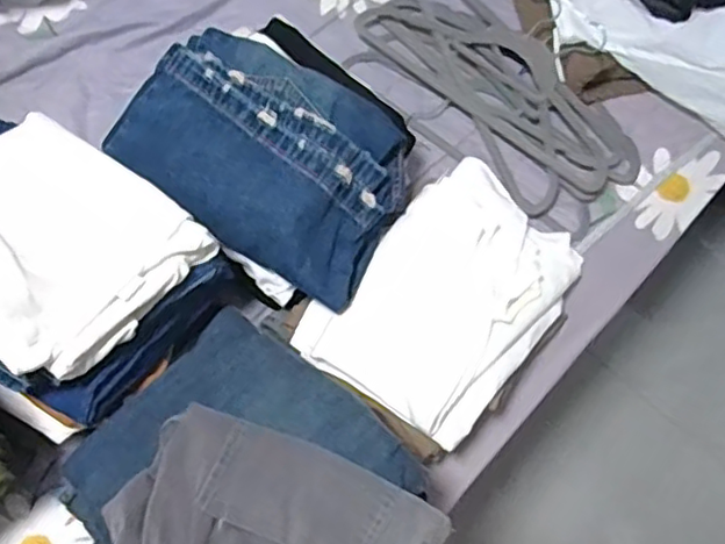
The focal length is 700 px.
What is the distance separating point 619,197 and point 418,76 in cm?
32.0

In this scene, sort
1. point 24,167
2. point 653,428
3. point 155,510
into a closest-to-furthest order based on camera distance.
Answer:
point 155,510 → point 24,167 → point 653,428

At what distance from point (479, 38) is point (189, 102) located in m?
0.437

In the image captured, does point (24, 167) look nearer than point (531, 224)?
Yes

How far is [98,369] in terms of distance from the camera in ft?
2.229

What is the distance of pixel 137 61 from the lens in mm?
984

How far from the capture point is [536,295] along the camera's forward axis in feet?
2.766

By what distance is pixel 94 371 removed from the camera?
0.679 meters

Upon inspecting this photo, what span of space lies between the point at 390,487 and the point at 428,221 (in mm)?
339

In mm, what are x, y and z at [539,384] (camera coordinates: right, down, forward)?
(219, 139, 891)

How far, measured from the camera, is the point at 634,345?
1511 mm

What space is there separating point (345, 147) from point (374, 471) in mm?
359

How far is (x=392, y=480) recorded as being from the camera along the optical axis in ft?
2.170

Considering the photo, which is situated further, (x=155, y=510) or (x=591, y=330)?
(x=591, y=330)

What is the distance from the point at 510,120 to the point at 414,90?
140 millimetres

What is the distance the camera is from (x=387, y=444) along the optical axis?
0.667 meters

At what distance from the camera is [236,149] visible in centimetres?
80.7

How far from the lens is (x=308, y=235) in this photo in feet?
2.561

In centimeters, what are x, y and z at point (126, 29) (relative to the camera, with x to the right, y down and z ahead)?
(-34.2, -35.0, 100.0)

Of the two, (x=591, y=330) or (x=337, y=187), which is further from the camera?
(x=591, y=330)

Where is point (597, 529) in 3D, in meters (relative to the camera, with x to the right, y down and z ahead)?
(0.460, 0.504, 1.412)

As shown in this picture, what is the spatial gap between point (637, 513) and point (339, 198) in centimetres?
101.0

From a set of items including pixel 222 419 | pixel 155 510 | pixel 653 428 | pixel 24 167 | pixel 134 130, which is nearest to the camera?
pixel 155 510
